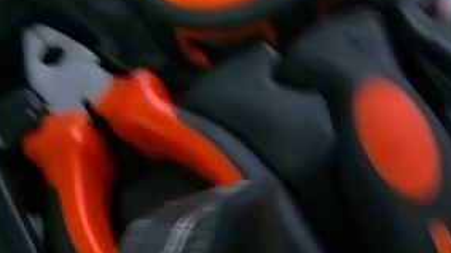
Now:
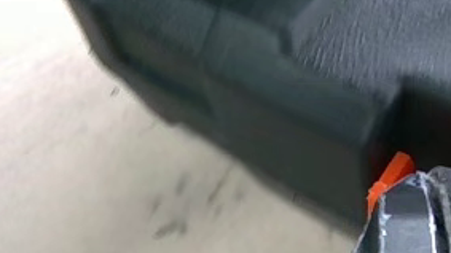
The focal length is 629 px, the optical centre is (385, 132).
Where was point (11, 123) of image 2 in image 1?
out of view
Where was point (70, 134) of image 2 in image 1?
out of view
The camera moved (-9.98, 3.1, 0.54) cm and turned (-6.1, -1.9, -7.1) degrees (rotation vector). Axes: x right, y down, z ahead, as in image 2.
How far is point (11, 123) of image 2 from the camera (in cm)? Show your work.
Match in image 1: out of view, so can't triangulate
Depth by eye ≈ 18.3 cm
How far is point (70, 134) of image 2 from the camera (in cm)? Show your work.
Match in image 1: out of view, so can't triangulate
Depth by eye ≈ 17.8 cm
